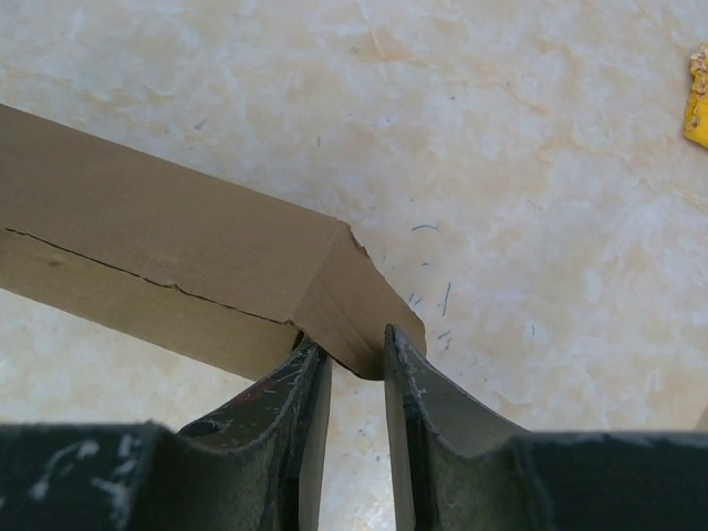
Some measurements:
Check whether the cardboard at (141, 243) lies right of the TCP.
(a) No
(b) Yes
a
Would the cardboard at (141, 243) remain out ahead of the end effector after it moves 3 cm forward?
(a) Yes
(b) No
b
